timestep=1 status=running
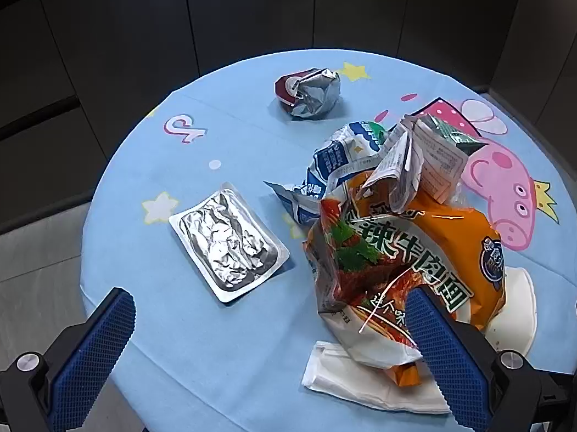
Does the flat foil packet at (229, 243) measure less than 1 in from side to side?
no
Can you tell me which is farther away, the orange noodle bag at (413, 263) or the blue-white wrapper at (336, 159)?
blue-white wrapper
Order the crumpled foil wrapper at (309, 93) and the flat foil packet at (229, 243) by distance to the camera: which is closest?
flat foil packet
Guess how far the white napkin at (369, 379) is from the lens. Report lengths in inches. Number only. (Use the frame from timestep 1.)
8.1
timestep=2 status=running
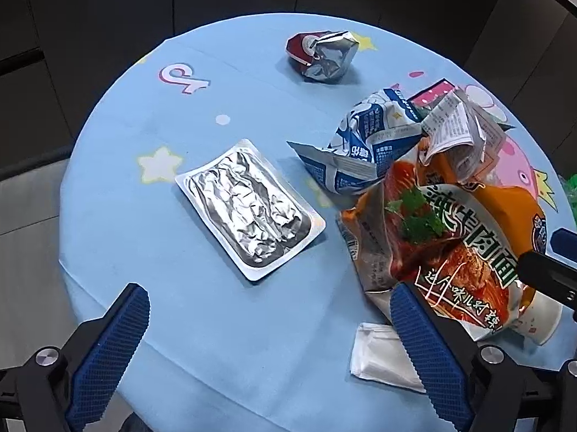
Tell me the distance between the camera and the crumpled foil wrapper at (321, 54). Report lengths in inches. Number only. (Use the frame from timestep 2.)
13.1
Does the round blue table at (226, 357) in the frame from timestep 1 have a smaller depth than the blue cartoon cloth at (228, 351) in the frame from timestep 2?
no
